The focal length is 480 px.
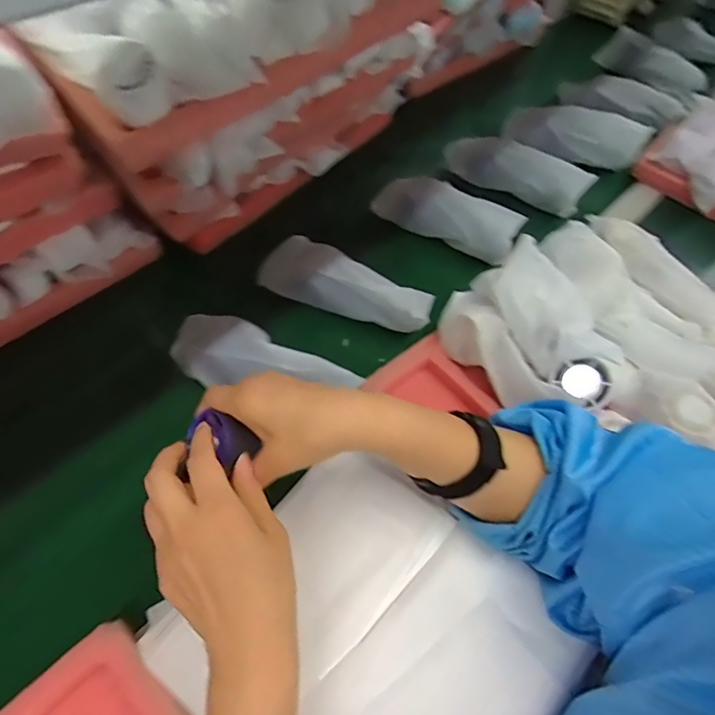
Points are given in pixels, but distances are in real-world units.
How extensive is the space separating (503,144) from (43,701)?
31.23 inches

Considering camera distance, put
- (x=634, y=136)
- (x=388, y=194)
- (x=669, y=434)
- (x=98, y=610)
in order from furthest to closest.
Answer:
1. (x=634, y=136)
2. (x=388, y=194)
3. (x=98, y=610)
4. (x=669, y=434)

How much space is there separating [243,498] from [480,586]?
0.201 meters

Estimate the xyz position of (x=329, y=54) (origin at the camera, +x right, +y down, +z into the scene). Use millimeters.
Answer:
(-30, -324, 520)

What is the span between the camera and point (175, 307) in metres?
0.814

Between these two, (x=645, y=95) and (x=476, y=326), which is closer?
(x=476, y=326)

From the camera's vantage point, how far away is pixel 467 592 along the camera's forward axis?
37.4cm

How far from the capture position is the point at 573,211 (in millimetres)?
719

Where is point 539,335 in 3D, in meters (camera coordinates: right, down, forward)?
(0.172, -0.020, 0.460)

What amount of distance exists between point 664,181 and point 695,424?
0.467 meters

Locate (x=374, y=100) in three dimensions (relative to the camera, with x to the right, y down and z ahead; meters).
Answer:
(0.026, -0.393, 0.744)

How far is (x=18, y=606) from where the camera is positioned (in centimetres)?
41.2

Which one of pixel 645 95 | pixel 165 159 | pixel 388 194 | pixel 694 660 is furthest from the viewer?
pixel 645 95

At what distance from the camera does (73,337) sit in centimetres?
68.5

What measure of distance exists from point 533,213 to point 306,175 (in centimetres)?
34.3

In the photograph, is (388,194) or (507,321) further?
(388,194)

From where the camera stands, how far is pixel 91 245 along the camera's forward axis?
0.543 m

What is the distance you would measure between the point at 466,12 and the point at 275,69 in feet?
1.400

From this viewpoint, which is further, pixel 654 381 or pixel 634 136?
pixel 634 136

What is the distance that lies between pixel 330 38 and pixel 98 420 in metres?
0.598

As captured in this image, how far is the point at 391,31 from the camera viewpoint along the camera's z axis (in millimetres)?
584

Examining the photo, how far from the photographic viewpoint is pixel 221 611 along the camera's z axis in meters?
0.277

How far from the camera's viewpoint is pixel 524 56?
3.266 ft
